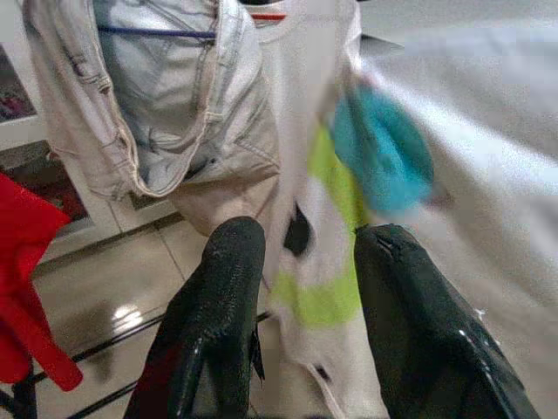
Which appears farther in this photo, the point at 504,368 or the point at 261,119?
the point at 261,119

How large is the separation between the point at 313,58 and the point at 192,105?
0.202 metres

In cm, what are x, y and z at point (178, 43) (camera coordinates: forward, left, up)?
(47.0, 13.7, 22.3)

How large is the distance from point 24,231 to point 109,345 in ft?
1.977

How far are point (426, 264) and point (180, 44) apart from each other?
1.600 ft

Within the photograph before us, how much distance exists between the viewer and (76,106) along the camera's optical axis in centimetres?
52.5

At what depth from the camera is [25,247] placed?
1.450 feet

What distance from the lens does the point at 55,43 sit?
18.49 inches

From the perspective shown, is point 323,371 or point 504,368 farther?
point 323,371

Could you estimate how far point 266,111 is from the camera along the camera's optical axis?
54.5cm

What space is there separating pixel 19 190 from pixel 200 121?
8.70 inches

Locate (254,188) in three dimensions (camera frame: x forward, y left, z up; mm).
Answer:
(685, 52, 44)

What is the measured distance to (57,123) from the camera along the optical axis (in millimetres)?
607

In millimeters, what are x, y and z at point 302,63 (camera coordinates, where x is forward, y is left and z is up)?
(563, -33, 235)

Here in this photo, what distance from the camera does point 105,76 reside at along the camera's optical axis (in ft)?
1.456

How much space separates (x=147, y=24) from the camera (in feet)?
1.519

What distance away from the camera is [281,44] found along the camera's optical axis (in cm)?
54.9

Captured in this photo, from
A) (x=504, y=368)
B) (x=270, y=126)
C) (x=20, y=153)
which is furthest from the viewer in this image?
(x=20, y=153)

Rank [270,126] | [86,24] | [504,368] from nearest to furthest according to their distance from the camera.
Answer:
[504,368] → [86,24] → [270,126]

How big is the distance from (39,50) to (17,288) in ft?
1.105

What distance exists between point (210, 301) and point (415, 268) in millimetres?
41

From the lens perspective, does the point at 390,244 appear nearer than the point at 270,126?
Yes

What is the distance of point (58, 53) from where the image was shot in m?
0.477
